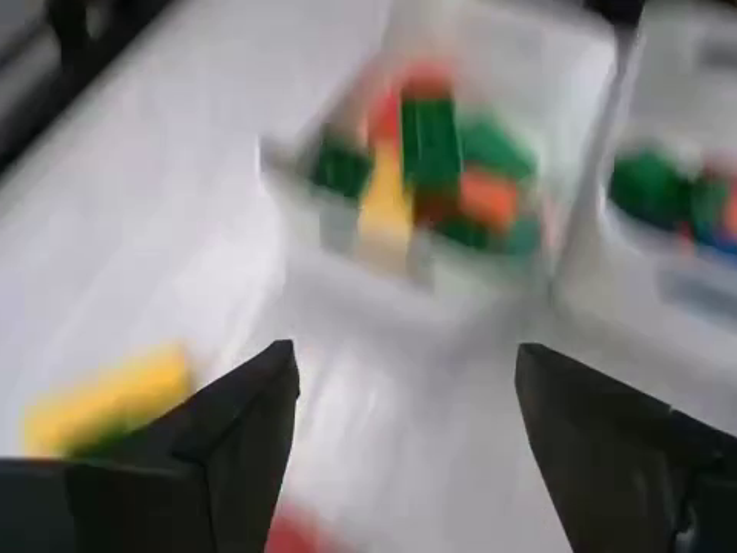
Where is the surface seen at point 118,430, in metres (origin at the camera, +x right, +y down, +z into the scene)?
(-0.110, 0.068, 0.213)

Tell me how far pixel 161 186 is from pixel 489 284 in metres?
0.215

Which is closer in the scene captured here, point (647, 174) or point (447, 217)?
point (447, 217)

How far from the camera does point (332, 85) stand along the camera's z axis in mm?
378

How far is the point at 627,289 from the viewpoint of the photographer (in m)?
0.237

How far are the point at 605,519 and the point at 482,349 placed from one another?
0.655ft

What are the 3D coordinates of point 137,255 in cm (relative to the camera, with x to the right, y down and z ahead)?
(-13.6, -1.2, 28.6)

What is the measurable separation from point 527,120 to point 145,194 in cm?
25.9

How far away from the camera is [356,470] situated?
23.3 centimetres

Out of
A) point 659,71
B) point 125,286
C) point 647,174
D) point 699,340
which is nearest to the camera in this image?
point 699,340

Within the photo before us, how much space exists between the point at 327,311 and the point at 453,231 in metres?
0.081

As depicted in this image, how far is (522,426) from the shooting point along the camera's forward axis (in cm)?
25.1

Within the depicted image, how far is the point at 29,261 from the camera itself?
0.278 m

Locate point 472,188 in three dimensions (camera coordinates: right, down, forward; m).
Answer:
(0.056, -0.048, 0.273)

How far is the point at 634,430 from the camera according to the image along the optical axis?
2.66 inches

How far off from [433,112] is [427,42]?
83 millimetres

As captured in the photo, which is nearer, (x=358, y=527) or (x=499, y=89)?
(x=358, y=527)

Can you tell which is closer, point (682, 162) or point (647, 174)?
point (647, 174)

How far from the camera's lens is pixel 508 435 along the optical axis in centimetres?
24.8

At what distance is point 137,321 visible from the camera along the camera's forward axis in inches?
10.39

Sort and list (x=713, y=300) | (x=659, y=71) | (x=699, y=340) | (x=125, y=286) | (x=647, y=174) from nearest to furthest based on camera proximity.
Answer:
(x=713, y=300)
(x=699, y=340)
(x=125, y=286)
(x=647, y=174)
(x=659, y=71)

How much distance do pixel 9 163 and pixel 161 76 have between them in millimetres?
124

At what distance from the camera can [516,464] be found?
24.1 cm
